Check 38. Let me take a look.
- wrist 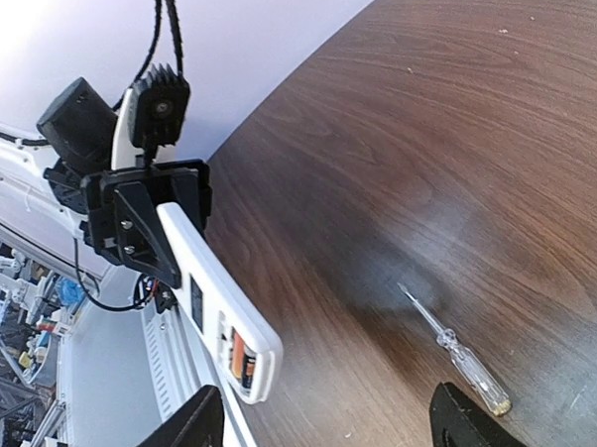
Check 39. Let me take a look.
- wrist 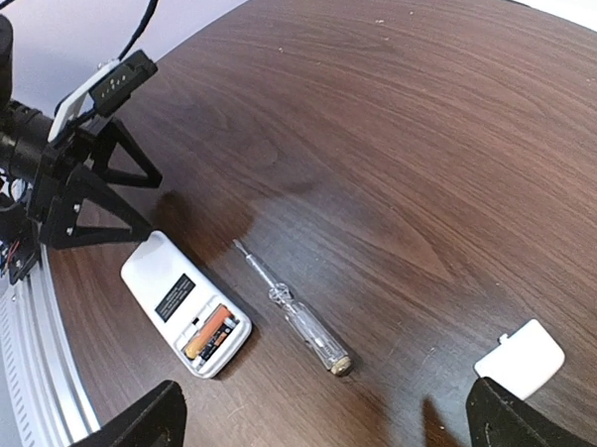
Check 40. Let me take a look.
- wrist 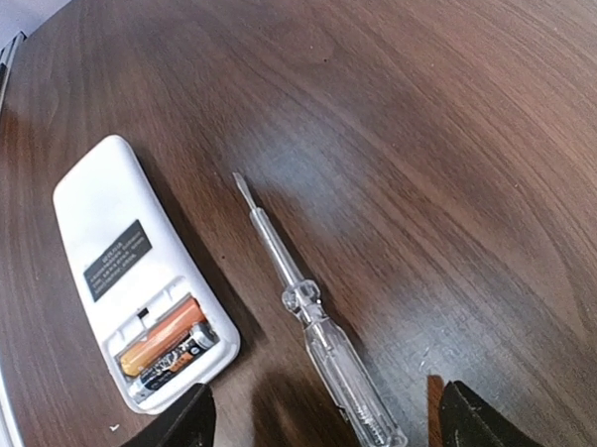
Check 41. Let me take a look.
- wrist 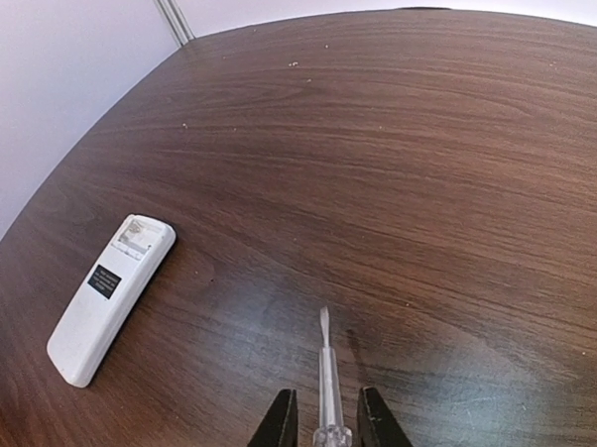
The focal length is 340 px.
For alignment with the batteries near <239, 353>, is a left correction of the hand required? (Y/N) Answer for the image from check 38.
Y

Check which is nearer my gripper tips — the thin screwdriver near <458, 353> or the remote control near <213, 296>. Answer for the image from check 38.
the remote control

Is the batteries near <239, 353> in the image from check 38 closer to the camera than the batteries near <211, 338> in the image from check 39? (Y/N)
Y

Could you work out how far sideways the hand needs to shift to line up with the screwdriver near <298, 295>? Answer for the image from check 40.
left: 1.0 centimetres

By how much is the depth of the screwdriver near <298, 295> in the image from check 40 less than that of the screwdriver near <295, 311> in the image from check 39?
9.0 centimetres

